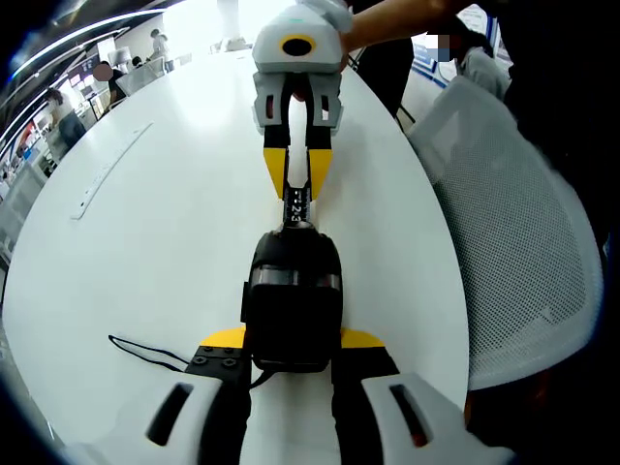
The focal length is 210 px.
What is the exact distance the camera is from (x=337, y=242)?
19.7 centimetres

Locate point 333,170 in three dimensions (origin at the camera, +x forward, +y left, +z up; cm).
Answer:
(25.5, -4.1, 8.4)

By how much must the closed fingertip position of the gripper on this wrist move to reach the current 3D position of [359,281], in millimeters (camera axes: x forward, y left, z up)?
(62, -49, 16)

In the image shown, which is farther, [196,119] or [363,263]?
[196,119]

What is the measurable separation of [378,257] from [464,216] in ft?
0.56

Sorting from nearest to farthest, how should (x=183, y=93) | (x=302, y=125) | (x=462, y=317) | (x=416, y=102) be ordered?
(x=462, y=317) < (x=302, y=125) < (x=183, y=93) < (x=416, y=102)

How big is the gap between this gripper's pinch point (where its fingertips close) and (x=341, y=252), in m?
0.09

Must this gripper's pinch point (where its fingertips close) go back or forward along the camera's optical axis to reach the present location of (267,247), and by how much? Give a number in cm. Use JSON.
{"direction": "back", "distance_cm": 2.1}

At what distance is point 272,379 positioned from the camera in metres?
0.13

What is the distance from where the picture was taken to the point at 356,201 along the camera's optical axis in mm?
229

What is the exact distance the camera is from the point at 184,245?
185 mm

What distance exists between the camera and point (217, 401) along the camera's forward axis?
1.73 inches

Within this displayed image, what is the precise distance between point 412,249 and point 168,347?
0.26 metres

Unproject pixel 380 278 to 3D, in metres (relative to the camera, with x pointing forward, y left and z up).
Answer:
(0.180, -0.074, -0.041)

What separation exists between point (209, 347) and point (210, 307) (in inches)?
3.26

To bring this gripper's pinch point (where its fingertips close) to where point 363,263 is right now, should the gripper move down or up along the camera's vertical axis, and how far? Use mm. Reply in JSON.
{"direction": "up", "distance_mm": 31}

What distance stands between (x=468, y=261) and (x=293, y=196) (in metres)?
0.24

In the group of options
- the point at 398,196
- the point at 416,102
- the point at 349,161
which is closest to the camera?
the point at 398,196

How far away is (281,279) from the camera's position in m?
0.08

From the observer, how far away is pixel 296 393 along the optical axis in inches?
4.86

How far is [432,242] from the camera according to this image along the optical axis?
20.4cm

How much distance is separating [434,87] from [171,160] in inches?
98.94

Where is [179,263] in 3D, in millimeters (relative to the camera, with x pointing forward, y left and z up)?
(175, 120, -29)

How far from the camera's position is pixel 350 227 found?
208mm

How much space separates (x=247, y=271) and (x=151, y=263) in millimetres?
109

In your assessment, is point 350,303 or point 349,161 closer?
point 350,303

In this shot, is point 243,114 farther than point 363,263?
Yes
